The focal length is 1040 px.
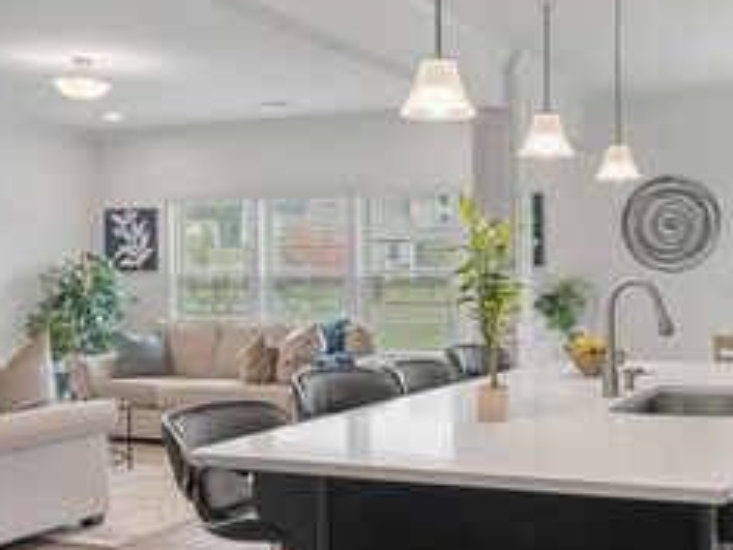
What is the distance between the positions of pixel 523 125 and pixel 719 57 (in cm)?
137

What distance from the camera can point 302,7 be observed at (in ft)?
14.3

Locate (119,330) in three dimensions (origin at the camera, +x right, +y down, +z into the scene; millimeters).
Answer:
(-2180, 503, 9850)

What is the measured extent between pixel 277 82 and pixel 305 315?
8.65 feet

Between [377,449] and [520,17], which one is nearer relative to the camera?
[377,449]

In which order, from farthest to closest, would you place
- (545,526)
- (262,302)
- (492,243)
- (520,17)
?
(262,302) → (520,17) → (492,243) → (545,526)

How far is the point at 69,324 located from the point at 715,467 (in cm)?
821

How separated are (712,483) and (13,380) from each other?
13.5ft

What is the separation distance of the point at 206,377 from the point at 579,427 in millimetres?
6545

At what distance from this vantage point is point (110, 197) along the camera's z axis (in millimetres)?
10600

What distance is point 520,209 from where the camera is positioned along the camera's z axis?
6.26 meters

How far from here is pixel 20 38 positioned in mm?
6449

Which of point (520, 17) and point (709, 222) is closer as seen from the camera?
point (520, 17)

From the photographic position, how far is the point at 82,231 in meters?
10.5

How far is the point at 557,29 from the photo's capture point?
19.2 ft

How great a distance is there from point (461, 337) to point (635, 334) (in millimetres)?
1535

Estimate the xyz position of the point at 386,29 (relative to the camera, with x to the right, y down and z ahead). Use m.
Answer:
(0.11, -1.18, 5.03)

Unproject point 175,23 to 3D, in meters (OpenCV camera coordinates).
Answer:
(-1.03, -1.40, 5.98)

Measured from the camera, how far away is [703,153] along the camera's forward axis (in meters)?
7.67

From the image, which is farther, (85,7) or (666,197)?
(666,197)

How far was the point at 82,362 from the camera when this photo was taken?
871 cm

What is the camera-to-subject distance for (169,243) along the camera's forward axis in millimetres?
10290

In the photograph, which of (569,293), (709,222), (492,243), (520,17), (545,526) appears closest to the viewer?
(545,526)
